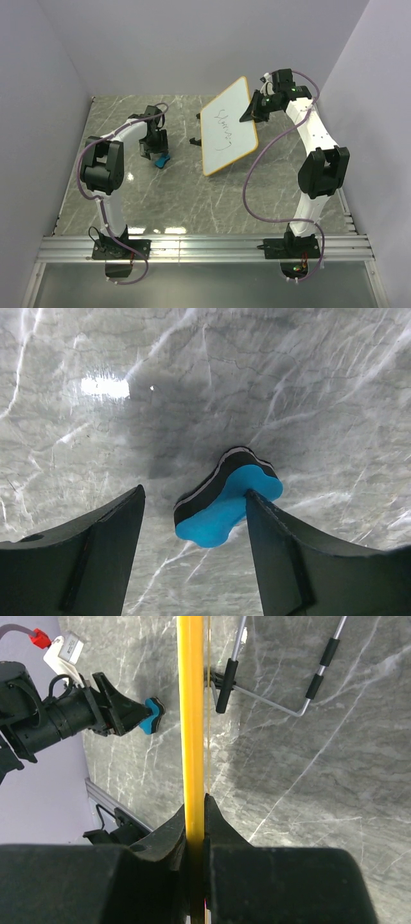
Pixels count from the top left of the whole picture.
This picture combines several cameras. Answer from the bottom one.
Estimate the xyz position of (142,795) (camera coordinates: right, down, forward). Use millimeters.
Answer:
(-172, 68, 638)

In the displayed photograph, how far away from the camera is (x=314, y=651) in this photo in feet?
0.893

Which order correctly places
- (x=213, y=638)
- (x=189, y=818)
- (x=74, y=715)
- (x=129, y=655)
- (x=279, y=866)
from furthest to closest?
(x=129, y=655) > (x=74, y=715) > (x=213, y=638) > (x=189, y=818) > (x=279, y=866)

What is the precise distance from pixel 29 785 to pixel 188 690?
86.3 centimetres

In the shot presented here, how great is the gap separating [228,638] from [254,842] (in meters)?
0.317

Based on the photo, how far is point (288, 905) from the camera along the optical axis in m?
0.029

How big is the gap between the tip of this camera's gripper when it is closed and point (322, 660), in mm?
216

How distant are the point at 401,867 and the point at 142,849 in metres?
0.332

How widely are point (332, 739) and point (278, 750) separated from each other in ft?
0.233

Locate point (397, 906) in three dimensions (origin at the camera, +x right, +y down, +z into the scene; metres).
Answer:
(0.226, 0.167, 0.303)

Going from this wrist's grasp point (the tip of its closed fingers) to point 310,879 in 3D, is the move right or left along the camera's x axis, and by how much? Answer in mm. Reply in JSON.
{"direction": "right", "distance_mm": 18}

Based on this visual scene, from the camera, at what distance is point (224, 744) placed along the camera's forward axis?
0.401 meters

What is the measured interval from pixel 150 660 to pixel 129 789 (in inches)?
13.86

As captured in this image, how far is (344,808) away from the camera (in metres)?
0.307

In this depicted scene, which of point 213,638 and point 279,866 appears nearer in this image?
point 279,866

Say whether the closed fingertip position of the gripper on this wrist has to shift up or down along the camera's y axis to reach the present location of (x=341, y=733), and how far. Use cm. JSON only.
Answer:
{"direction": "up", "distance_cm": 5.9}

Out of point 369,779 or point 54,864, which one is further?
point 369,779

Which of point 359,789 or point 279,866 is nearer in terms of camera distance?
point 279,866

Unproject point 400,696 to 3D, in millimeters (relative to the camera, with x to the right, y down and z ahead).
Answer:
(180, -69, 236)

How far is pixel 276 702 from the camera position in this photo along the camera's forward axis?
1.053 ft

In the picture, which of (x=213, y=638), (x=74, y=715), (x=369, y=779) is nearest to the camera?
(x=369, y=779)

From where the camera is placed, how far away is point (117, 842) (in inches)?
25.91

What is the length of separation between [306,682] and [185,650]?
260 mm

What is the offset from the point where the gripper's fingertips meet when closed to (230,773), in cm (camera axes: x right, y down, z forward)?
(3.8, -1.0, 26.4)

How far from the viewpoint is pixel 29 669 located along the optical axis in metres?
0.646

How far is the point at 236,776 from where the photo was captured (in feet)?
1.337

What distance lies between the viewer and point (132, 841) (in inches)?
26.82
